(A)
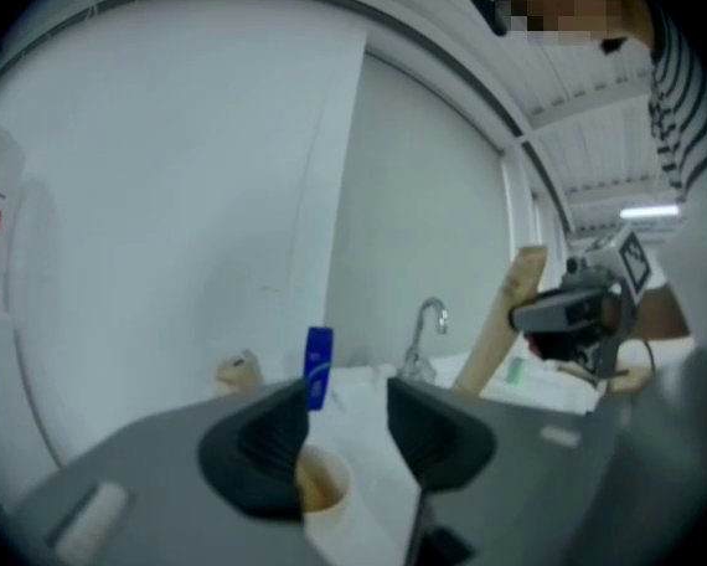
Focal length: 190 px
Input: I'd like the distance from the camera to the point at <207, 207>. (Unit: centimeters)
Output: ~32.7 cm
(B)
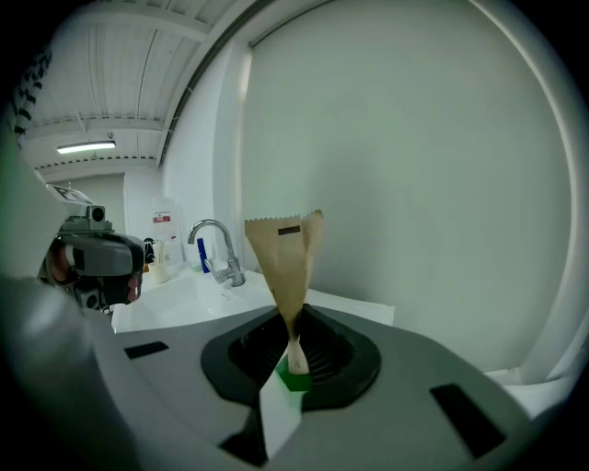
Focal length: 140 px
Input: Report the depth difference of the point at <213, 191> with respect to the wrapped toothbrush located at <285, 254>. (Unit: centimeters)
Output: ~54.9 cm
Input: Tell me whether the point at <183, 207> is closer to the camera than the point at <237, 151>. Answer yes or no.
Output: No
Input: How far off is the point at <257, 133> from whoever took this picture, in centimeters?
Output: ~62.0 cm
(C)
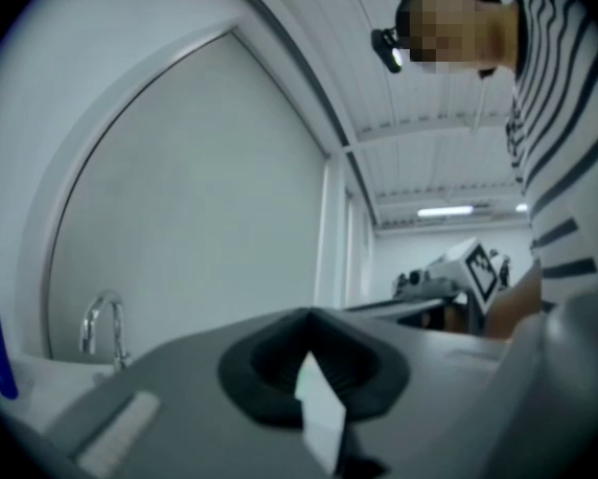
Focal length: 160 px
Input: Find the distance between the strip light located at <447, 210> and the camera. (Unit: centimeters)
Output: ~245.7 cm
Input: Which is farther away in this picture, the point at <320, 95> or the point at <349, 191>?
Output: The point at <349, 191>
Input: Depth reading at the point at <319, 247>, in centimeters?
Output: ~146.5 cm
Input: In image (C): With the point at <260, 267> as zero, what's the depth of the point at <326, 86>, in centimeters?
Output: ~18.4 cm
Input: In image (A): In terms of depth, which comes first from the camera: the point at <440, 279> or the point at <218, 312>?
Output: The point at <218, 312>
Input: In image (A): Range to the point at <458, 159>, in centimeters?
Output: ~99.8 cm
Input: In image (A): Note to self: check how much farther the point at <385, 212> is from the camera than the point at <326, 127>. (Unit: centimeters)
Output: ~27.9 cm
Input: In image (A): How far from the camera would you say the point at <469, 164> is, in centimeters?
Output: ~105.9 cm
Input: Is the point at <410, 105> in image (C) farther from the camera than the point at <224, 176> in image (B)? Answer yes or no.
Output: Yes
